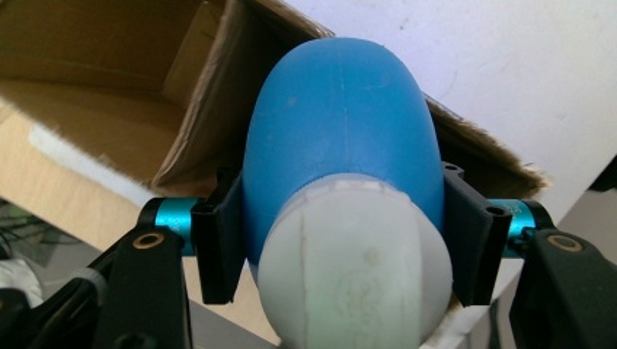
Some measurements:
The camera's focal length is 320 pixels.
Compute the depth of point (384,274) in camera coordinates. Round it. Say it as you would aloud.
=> five centimetres
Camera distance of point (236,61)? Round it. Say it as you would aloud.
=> sixteen centimetres
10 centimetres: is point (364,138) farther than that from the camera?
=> no
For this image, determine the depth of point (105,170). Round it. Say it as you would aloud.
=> thirty-three centimetres
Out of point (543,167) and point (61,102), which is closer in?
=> point (61,102)
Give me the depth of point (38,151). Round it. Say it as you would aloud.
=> thirty-five centimetres
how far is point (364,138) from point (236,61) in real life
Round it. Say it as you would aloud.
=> eleven centimetres
